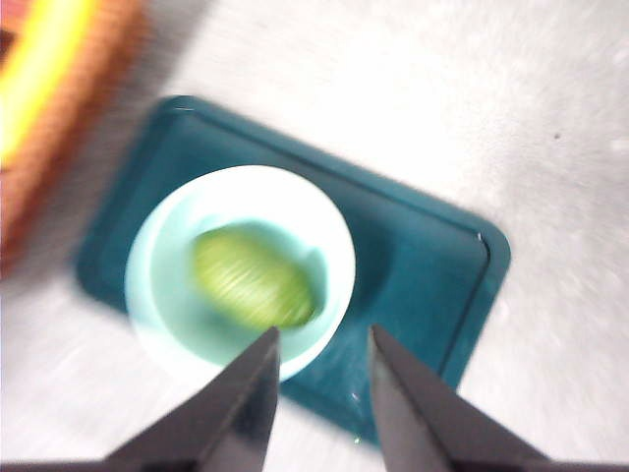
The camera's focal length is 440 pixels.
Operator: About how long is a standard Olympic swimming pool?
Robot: 50 metres
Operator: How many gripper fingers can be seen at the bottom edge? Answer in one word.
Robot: Two
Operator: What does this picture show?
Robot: A gripper is above a dark teal tray holding a pale round bowl with a green object in it, on a light grey surface.
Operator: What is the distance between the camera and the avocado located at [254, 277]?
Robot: 243 mm, roughly.
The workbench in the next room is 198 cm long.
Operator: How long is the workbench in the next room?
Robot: 198 cm
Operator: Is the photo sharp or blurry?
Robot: Blurry
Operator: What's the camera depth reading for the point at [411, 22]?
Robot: It's about 319 mm away.
